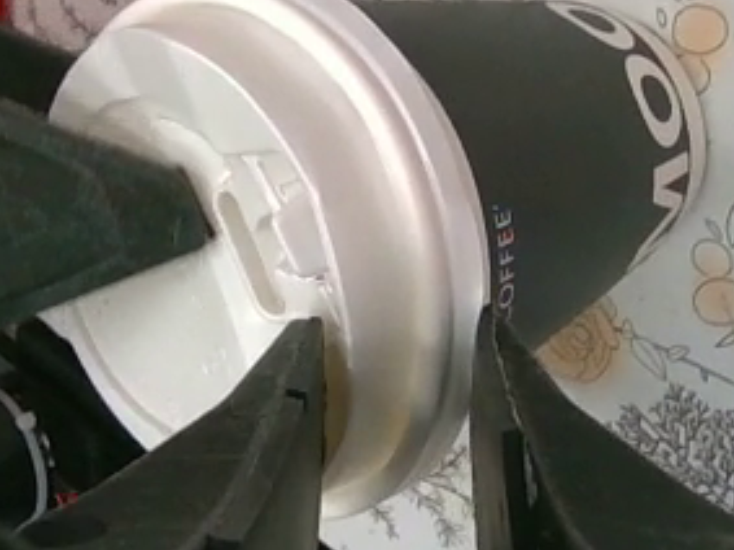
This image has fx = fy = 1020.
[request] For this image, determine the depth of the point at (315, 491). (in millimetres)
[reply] The depth is 124 mm.
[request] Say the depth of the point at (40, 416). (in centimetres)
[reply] The camera is 44.9 cm from the point at (40, 416).
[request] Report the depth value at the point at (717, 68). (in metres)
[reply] The camera is 0.215 m from the point at (717, 68).
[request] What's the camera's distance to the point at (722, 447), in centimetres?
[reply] Approximately 23.6 cm.
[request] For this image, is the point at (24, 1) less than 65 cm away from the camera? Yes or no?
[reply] yes
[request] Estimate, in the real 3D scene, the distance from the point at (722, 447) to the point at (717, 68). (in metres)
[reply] 0.087 m
